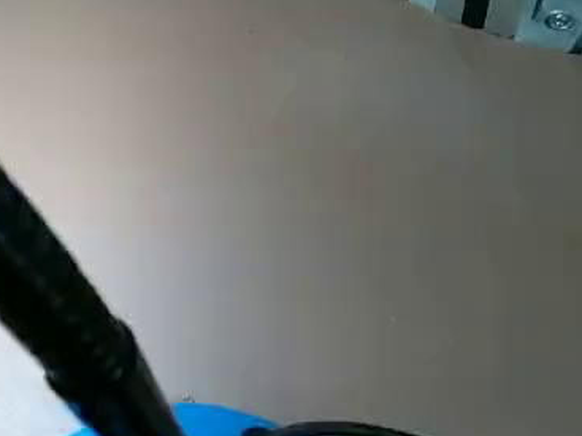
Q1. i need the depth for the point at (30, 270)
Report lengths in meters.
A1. 0.058 m

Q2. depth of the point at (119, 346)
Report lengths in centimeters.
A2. 7.0 cm

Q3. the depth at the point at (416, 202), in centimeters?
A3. 24.2 cm

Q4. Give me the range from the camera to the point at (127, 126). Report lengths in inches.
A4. 11.0 in

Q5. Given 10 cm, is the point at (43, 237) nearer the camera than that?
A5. yep

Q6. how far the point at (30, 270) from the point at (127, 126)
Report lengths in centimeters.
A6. 23.2 cm

